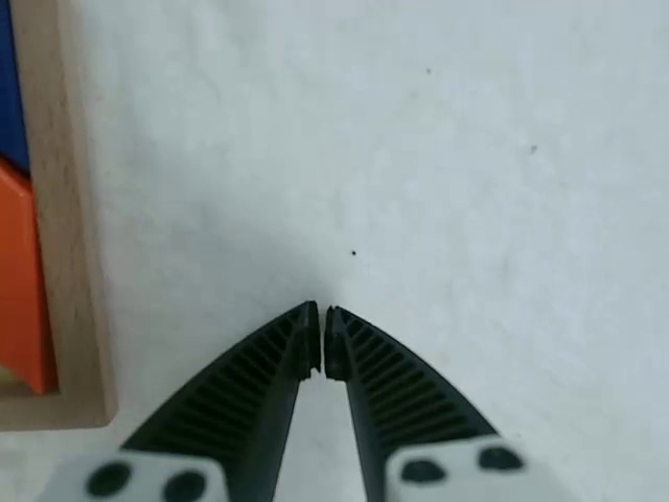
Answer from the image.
how much further back is the spot at pixel [322, 341] compared to the spot at pixel [10, 71]
Use a full sentence.
Answer:
Taking the spot at pixel [10, 71] as the reference, the spot at pixel [322, 341] is farther away by 2.7 centimetres.
If you stretched a string from the spot at pixel [224, 324] straight to the spot at pixel [322, 341], how long would it be? Use a full sentence.
Answer:
Taking depth into account, the spot at pixel [224, 324] and the spot at pixel [322, 341] are 2.6 centimetres apart.
What's the depth of the spot at pixel [383, 121] in this frame? Tell me briefly.
Answer:
The spot at pixel [383, 121] sits 11.2 centimetres from the camera.
Distance of the spot at pixel [349, 25] from camera < 4.9 centimetres?
Answer:
Nope
How far into the scene is the spot at pixel [121, 316], counting from the camera? Use a full sentence.
Answer:
The camera depth at the spot at pixel [121, 316] is 12.0 centimetres.
What is the direct line distance between the spot at pixel [10, 71] and the spot at pixel [349, 25]? Reply in plain English.
Answer:
Straight-line distance, the spot at pixel [10, 71] to the spot at pixel [349, 25]: 7.2 centimetres.
Please determine how far apart the spot at pixel [422, 117] and the spot at pixel [121, 316] are. Use a full sentence.
Answer:
As the crow flies, the spot at pixel [422, 117] to the spot at pixel [121, 316] is 8.9 centimetres.
